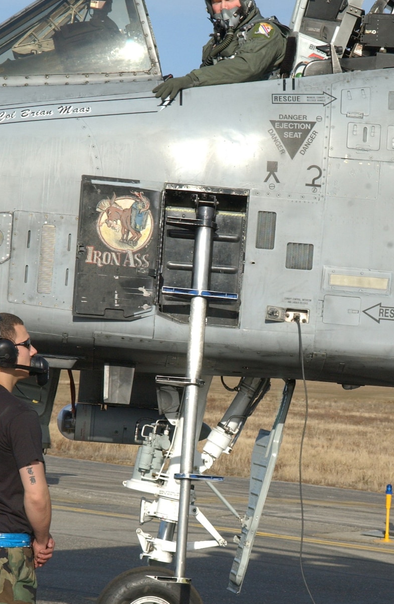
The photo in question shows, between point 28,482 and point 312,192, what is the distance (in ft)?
10.7

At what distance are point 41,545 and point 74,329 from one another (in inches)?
96.7

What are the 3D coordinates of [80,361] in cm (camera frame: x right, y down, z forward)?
(-85, 44, 705)

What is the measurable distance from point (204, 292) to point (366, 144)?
5.13ft

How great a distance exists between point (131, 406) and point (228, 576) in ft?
16.8

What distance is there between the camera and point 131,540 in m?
13.9

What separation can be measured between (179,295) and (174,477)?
4.10 feet

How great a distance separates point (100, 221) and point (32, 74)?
1287 mm

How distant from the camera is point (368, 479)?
2957 cm

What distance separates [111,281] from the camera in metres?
6.63

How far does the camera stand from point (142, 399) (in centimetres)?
772

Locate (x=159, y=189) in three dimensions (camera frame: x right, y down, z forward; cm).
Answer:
(-26, -76, 666)

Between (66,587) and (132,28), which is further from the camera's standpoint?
(66,587)

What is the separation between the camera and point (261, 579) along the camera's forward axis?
11670mm

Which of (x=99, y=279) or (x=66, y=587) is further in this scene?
(x=66, y=587)

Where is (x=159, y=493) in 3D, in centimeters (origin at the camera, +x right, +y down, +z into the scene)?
(-27, 137, 679)

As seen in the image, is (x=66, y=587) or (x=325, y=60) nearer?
(x=325, y=60)

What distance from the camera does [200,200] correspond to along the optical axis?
660 centimetres

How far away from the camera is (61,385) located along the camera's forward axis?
6325 centimetres

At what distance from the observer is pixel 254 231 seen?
22.0 feet

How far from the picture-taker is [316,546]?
15201 mm
